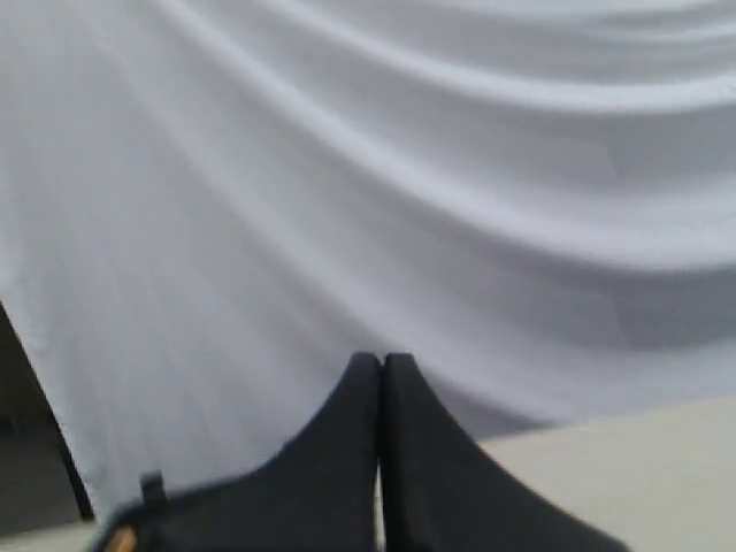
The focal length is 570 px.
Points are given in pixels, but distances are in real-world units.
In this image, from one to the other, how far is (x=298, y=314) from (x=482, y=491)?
0.817 m

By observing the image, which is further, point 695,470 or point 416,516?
point 695,470

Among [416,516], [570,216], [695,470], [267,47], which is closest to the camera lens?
[416,516]

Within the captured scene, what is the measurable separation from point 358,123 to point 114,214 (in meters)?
0.373

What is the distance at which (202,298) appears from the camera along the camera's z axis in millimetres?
866

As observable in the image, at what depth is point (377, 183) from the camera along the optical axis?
81.7cm

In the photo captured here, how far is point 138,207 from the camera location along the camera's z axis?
81.8 cm

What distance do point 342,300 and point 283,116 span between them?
287 millimetres

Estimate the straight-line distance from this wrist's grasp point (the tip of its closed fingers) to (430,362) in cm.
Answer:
81.8

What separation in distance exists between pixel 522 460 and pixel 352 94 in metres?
0.497

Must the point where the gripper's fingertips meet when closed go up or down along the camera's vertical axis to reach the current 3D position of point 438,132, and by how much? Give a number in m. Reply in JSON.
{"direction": "up", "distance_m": 0.201}

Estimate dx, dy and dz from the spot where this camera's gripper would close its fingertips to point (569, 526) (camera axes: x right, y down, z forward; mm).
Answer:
(20, -5, -60)

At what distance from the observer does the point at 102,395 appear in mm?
883

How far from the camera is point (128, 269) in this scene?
2.771 ft

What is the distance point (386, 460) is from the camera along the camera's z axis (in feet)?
0.323

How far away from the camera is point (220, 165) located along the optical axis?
0.807 metres

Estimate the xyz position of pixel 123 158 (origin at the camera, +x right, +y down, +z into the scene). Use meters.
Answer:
(-0.337, -0.132, 0.790)

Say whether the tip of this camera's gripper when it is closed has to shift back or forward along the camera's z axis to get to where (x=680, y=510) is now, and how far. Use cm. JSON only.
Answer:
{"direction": "forward", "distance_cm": 34.2}

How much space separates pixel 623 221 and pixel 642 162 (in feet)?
0.315

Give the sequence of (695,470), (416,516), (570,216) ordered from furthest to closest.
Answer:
(570,216) → (695,470) → (416,516)

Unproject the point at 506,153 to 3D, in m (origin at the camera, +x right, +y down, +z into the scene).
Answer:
(0.197, -0.141, 0.803)

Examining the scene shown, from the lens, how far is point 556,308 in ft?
2.961

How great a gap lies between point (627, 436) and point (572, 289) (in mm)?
340

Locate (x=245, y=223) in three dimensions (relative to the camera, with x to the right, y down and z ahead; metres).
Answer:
(-0.179, -0.043, 0.830)

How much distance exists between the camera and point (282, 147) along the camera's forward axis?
2.623 ft

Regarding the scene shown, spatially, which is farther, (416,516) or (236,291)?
(236,291)

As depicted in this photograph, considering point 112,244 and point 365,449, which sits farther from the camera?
point 112,244
